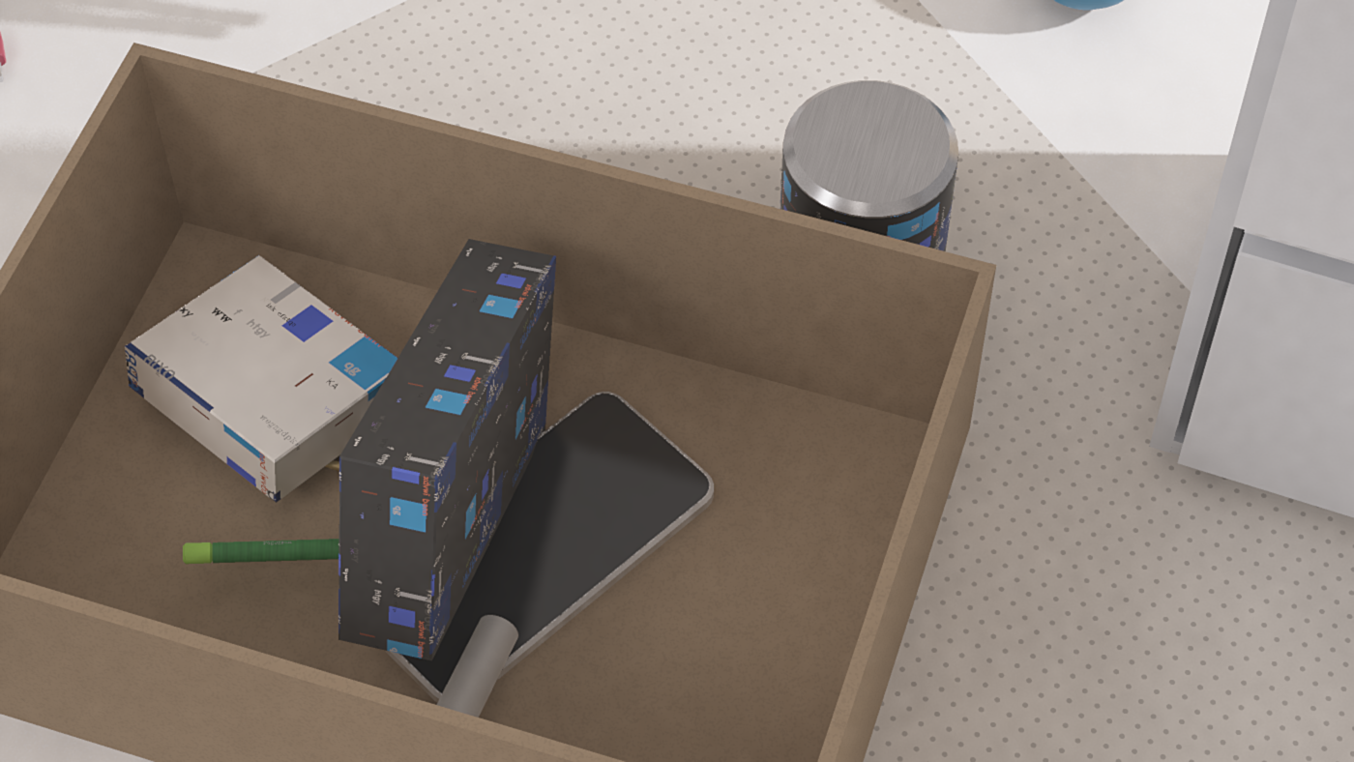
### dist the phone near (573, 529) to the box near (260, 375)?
Looks like 5.9 inches.

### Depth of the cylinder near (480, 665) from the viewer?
41.8 inches, roughly.

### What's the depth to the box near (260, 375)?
It's roughly 44.5 inches from the lens.

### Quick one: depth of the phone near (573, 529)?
44.1 inches.

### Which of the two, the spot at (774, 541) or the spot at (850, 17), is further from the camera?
the spot at (850, 17)

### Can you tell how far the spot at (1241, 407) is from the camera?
About 42.9 inches.

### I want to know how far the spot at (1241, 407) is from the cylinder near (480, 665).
Straight line: 13.0 inches.

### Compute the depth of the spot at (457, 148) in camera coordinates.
Looks like 43.5 inches.

